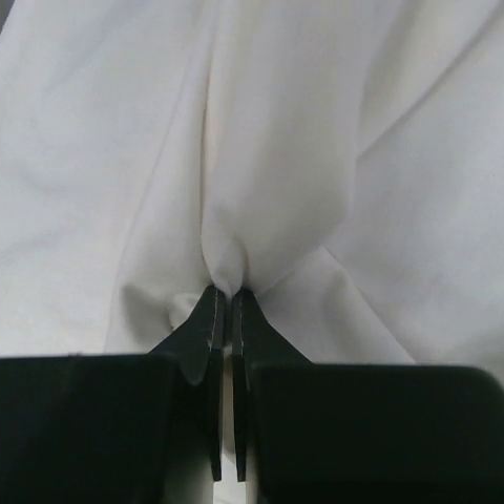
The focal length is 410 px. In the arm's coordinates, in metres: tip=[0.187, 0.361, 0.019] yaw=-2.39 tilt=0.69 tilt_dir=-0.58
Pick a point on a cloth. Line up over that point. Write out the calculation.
Cloth: pixel (352, 160)
Spot straight below the gripper: (230, 301)
Gap right in the picture ≈ 0.040 m
Gap up in the picture ≈ 0.050 m
Picture right, in the arm's axes = (cos(yaw), sin(yaw)) = (cos(-2.39), sin(-2.39)) = (-0.731, -0.683)
Picture up, in the arm's axes = (-sin(yaw), cos(yaw)) = (0.683, -0.731)
Move = gap right · picture right + gap up · picture up = 0.040 · (-0.731, -0.683) + 0.050 · (0.683, -0.731) = (0.005, -0.064) m
Goal = tip + move = (0.187, 0.361) + (0.005, -0.064) = (0.192, 0.297) m
Length of the move = √(0.005² + (-0.064)²) = 0.064 m
Lined up before moving (within 0.02 m)? 0.064 ≥ 0.02, so no
